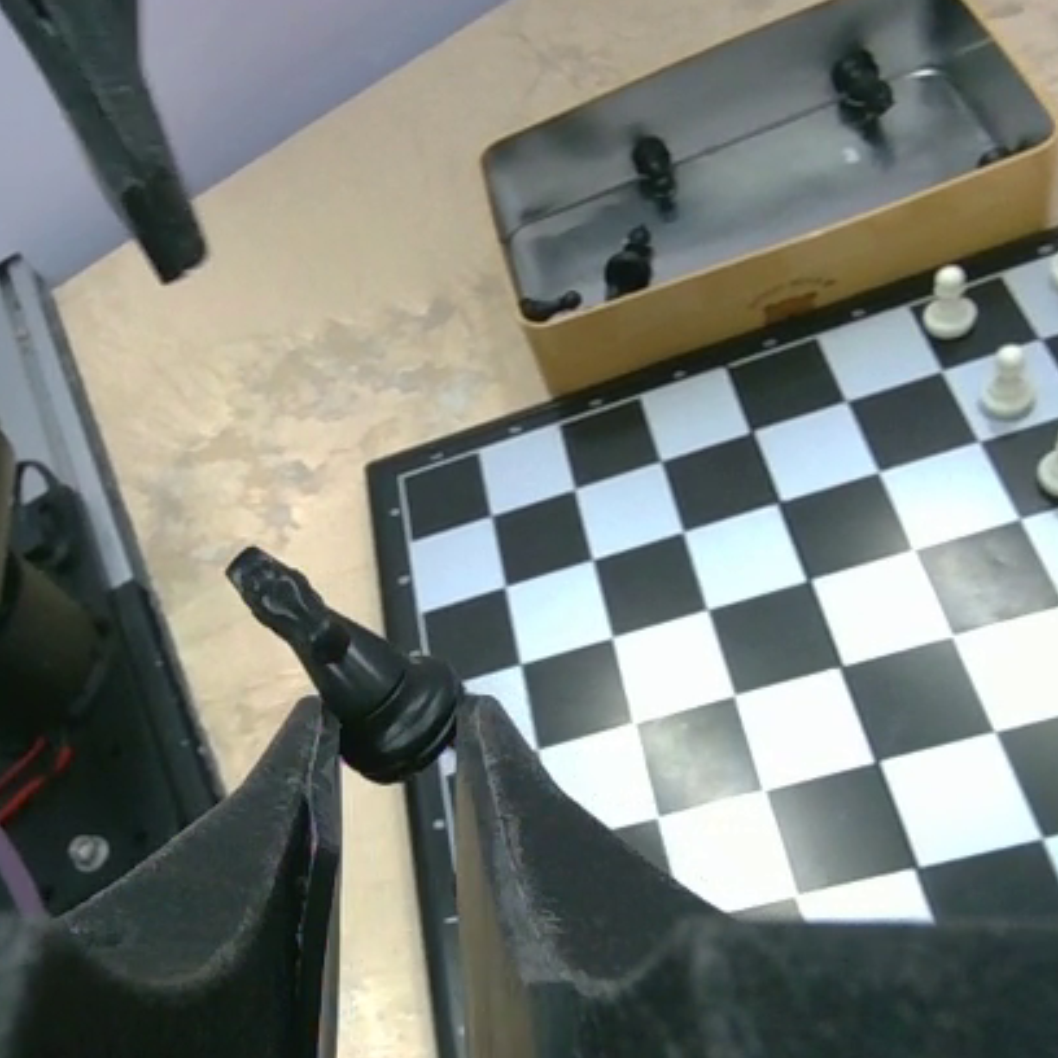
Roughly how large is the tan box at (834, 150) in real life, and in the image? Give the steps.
Actual span ≈ 19.9 cm
Edges: (509, 266), (1029, 82)
Span in pixels = √((1029 − 509)² + (266 − 82)²) = 552 px
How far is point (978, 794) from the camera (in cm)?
30.4
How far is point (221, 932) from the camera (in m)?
0.073
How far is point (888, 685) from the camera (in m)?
0.328
